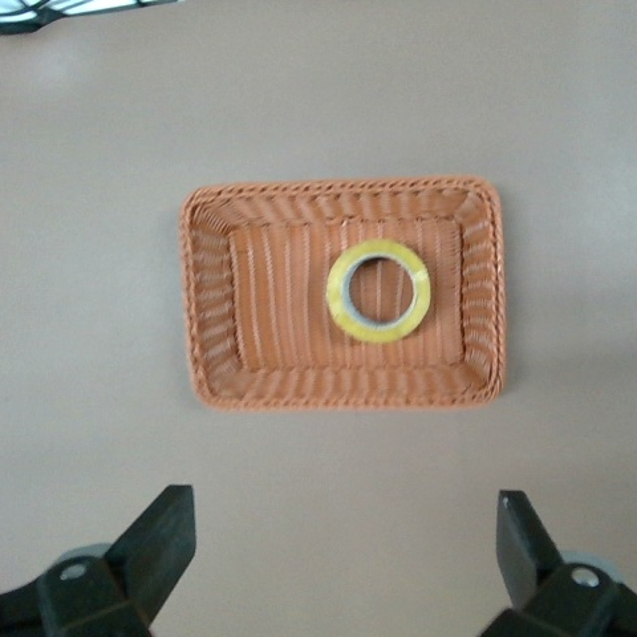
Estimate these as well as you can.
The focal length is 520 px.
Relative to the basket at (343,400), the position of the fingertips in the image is lower.
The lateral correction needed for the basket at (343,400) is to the left.
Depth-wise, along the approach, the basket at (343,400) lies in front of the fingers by 39.7 cm.
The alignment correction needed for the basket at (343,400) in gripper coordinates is 3.1 cm left and 5.6 cm down.
